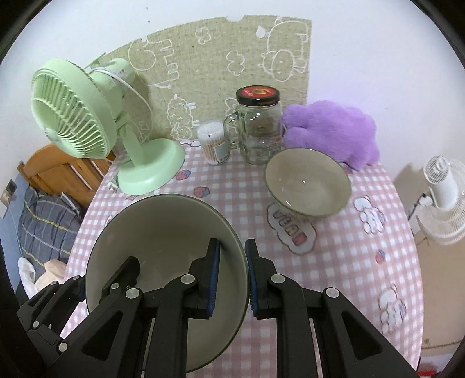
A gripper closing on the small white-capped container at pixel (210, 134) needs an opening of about 0.05 m.
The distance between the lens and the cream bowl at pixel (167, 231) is 0.15 m.
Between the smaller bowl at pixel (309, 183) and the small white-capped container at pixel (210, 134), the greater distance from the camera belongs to the small white-capped container.
